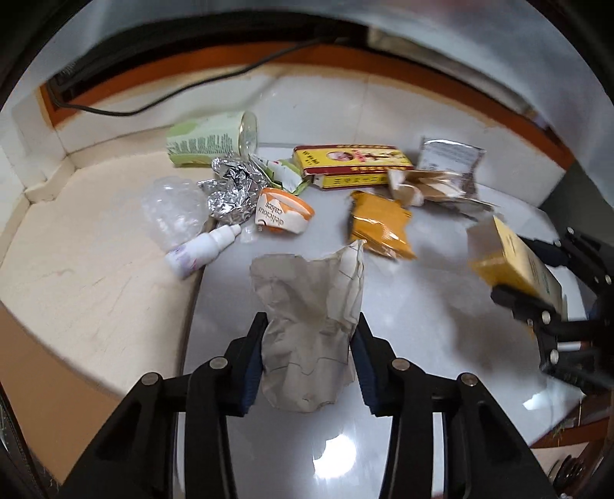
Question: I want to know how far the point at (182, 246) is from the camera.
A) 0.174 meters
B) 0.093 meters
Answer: A)

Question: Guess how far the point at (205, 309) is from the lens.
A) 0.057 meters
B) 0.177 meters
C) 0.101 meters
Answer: B)

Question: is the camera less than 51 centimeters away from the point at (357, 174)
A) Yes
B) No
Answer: A)

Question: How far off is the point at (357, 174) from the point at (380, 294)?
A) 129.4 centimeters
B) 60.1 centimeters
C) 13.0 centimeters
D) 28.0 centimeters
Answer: C)

